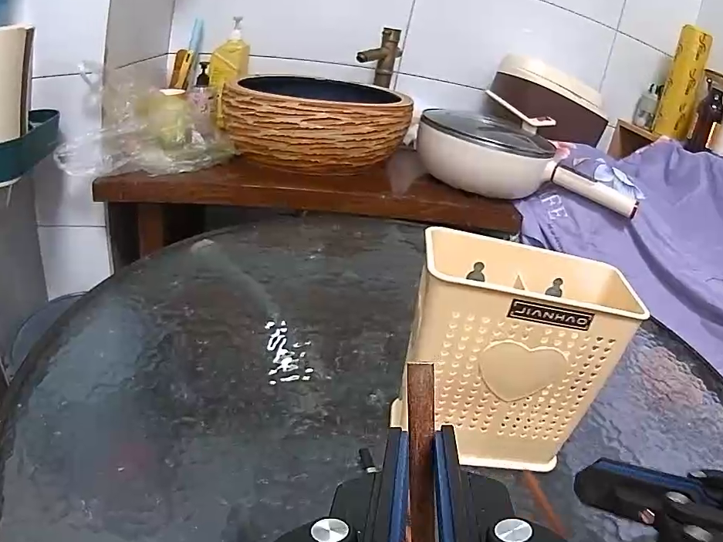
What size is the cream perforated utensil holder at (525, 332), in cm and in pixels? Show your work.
True span ≈ 16.5 cm
Edge pixels: (498, 467), (542, 250)
Apparent span = sqrt((542 - 498)^2 + (467 - 250)^2) = 221 px
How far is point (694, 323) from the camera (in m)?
0.79
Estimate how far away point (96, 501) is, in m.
0.24
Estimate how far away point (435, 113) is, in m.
0.90
